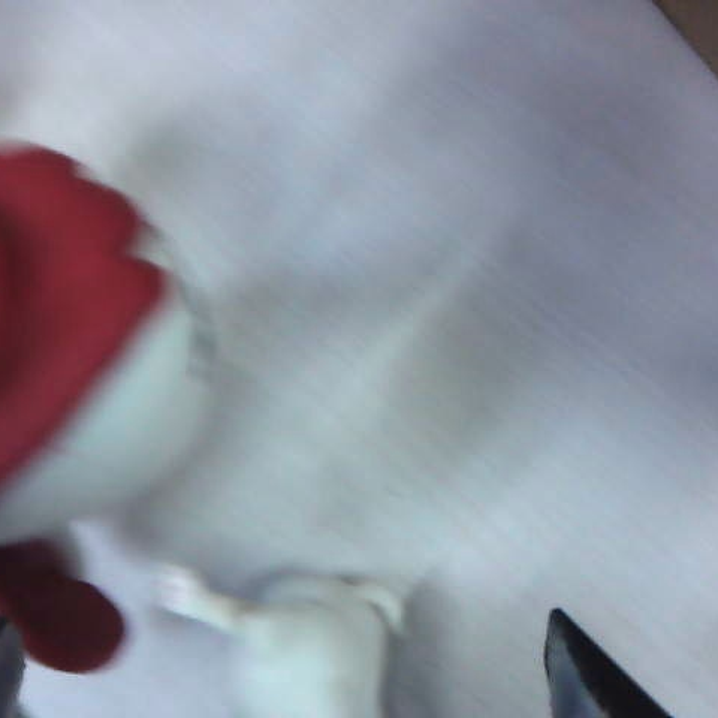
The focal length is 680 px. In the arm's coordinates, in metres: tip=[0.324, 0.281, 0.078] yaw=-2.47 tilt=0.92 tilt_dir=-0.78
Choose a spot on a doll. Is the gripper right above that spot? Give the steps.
Doll: at (310, 643)
Going straight down, the gripper lands at: (342, 619)
Offset right in the picture ≈ -0.007 m
Offset up in the picture ≈ -0.005 m
Picture right, in the arm's axes = (cos(yaw), sin(yaw)) = (cos(-2.47), sin(-2.47)) = (-0.783, -0.622)
Picture up, in the arm's axes = (-sin(yaw), cos(yaw)) = (0.622, -0.783)
Move = offset right * picture right + offset up * picture up = -0.007 * (-0.783, -0.622) + (-0.005) * (0.622, -0.783) = (0.002, 0.008) m
Target = tip + move = (0.324, 0.281) + (0.002, 0.008) = (0.326, 0.289) m
Distance to move = sqrt(0.002^2 + 0.008^2) = 0.008 m
Lined up (within 0.02 m)? 0.008 < 0.02, so yes
